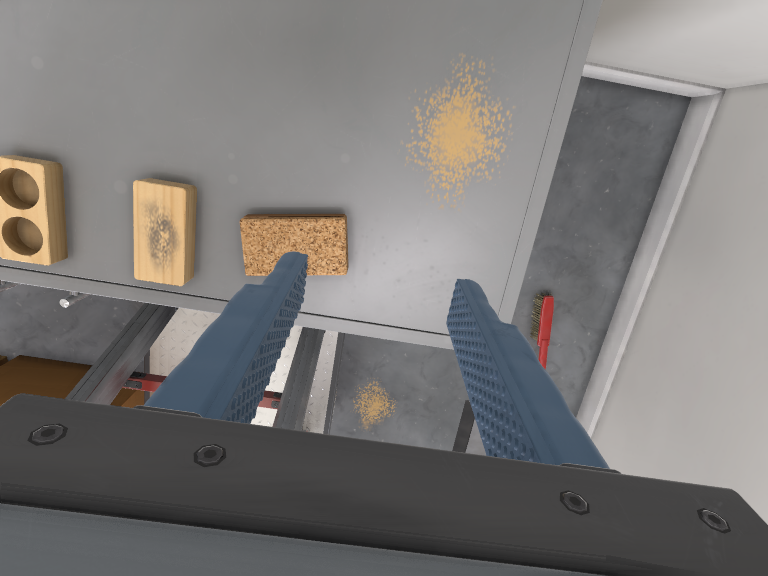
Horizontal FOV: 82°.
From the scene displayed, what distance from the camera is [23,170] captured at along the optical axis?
441mm

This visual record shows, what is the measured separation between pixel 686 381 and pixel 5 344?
196.6 cm

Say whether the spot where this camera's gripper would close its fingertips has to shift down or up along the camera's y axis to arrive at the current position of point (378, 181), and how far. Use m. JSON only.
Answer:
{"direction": "up", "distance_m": 0.115}

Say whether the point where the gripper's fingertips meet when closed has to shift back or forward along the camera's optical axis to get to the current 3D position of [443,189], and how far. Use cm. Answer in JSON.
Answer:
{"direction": "forward", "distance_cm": 26.9}

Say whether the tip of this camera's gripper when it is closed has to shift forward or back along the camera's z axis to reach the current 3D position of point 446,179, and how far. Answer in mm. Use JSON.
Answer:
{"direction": "forward", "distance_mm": 265}

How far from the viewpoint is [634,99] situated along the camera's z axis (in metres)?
1.189

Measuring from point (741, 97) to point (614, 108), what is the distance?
27.0 centimetres

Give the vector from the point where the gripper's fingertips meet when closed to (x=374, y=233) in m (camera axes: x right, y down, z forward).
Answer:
(-0.008, -0.061, 0.284)

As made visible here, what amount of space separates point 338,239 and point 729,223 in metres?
1.009

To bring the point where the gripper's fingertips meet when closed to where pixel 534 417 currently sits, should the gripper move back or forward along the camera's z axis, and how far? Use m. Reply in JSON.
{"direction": "back", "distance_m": 0.097}

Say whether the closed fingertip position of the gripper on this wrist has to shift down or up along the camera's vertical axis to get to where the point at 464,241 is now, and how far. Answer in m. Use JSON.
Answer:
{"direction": "up", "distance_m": 0.053}

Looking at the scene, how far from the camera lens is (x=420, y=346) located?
4.662 ft

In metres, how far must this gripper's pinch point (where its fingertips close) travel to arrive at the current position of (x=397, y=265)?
0.297

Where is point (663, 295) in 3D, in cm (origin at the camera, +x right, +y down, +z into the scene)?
(75.5, 2.0, 119.6)

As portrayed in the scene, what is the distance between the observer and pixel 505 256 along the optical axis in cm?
50.1

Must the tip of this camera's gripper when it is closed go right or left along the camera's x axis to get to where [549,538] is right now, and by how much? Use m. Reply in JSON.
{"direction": "right", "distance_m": 0.026}

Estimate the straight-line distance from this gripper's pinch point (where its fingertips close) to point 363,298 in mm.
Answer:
309

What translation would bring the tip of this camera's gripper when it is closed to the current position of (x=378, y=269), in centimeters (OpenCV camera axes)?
(-0.4, -2.2, 29.7)

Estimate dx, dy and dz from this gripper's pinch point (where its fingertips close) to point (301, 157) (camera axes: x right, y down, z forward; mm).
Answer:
(-84, -138, 257)

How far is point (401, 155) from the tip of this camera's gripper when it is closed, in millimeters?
294
